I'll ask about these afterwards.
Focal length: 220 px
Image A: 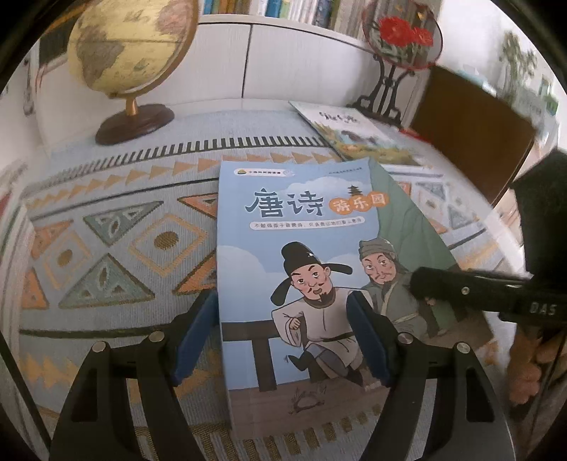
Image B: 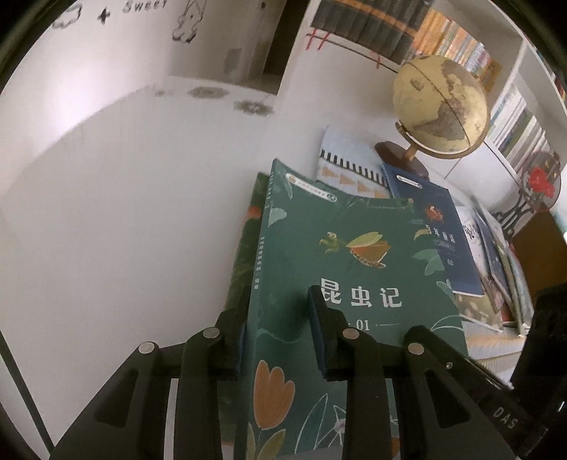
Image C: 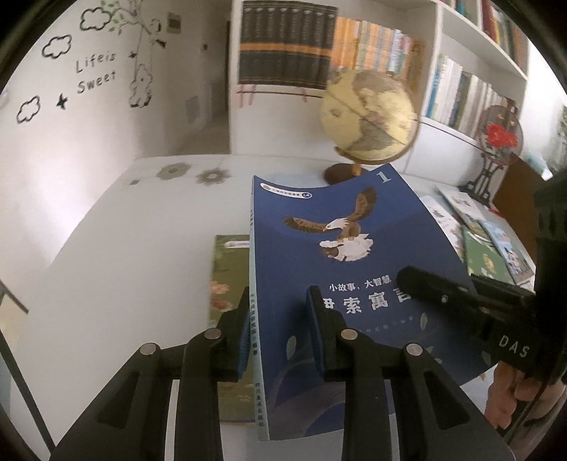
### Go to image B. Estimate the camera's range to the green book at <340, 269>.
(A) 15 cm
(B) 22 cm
A

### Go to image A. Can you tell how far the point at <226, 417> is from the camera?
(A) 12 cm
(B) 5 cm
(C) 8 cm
C

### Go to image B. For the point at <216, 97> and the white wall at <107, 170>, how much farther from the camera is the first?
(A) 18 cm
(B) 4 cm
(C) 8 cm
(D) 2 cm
A

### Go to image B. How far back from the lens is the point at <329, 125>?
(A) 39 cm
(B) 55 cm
A

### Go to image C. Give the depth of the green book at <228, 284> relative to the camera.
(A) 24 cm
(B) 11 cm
A

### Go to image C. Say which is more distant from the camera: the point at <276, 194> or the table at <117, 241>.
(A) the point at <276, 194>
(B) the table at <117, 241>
B

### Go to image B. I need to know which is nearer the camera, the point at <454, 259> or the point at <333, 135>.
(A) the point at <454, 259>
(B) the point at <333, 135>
A

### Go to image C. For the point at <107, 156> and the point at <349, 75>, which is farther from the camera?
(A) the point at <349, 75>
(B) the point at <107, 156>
B

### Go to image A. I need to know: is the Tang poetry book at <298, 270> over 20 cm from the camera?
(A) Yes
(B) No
B

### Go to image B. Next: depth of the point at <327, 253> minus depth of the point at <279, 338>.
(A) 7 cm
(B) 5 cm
B

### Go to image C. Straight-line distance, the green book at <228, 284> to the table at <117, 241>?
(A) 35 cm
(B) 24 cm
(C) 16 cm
B

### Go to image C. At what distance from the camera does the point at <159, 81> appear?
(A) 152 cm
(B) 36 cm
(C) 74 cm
A

